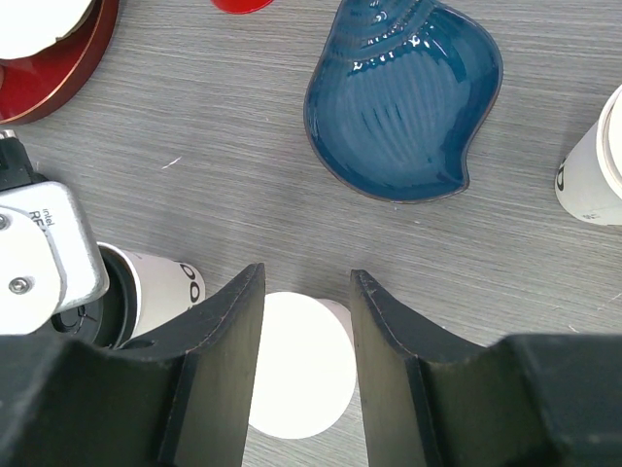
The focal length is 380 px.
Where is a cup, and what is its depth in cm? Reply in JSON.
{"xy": [588, 180], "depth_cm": 22.4}
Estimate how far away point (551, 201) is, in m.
0.301
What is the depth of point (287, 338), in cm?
23.6
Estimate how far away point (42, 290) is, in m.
0.114
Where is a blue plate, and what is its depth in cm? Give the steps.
Location: (404, 87)
Edge pixels: (316, 69), (480, 124)
Size in pixels = sqrt((480 - 316)^2 + (124 - 69)^2) = 173 px
Real size ≈ 14.5 cm
Depth = focal length * real size / size in pixels = 380 * 14.5 / 173 = 31.8 cm
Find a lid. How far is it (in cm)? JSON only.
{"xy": [33, 23], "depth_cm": 42.6}
